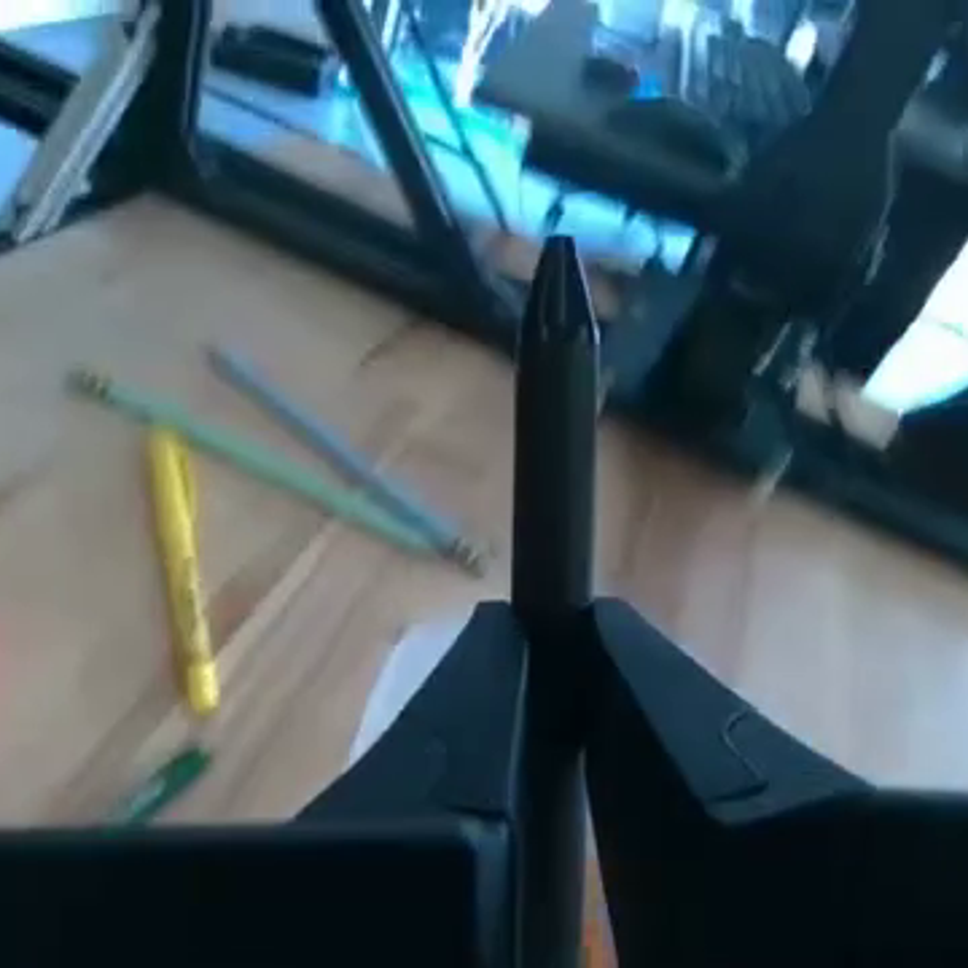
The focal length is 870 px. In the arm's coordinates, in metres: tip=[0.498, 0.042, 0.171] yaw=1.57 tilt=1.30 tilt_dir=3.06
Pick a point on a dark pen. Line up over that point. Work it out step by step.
Dark pen: at (552, 431)
Going straight down, the gripper lands at: (544, 635)
Gap right in the image ≈ -0.008 m
Gap up in the image ≈ 0.004 m
Image right, in the arm's axes = (cos(yaw), sin(yaw)) = (cos(1.57), sin(1.57)) = (0.001, 1.000)
Image up, in the arm's axes = (-sin(yaw), cos(yaw)) = (-1.000, 0.001)
Move = gap right × image right + gap up × image up = -0.008 × (0.001, 1.000) + 0.004 × (-1.000, 0.001) = (-0.004, -0.008) m
Target = tip + move = (0.498, 0.042) + (-0.004, -0.008) = (0.494, 0.034) m
Length of the move = √((-0.004)² + (-0.008)²) = 0.009 m
Lined up before the move (within 0.02 m)? 0.009 < 0.02, so yes
